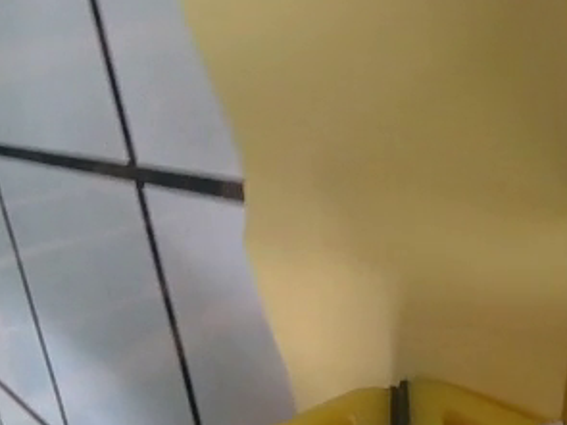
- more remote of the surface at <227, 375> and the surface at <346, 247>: surface at <227, 375>
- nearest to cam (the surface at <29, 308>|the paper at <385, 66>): paper at <385, 66>
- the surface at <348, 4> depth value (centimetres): 8.0
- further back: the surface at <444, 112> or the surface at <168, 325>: surface at <168, 325>
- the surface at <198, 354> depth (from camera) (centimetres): 15.3
